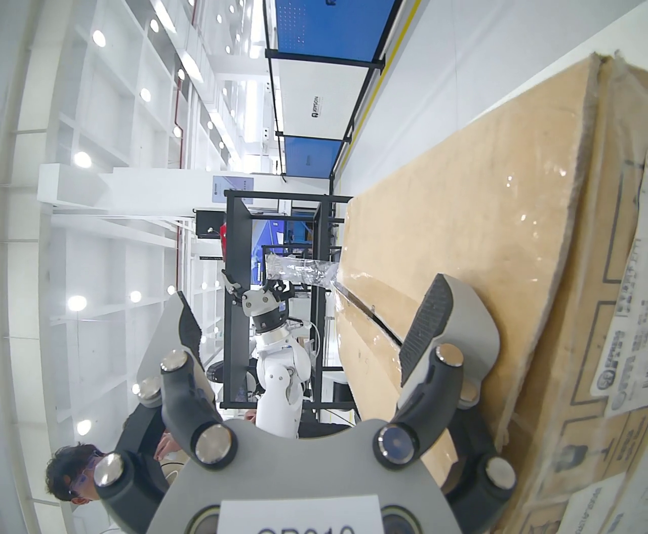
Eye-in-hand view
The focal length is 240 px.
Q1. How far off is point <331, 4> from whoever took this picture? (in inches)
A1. 67 in

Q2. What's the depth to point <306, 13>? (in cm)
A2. 176 cm

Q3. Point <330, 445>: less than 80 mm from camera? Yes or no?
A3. yes

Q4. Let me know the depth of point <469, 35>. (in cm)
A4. 112 cm

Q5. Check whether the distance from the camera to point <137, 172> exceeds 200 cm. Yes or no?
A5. yes

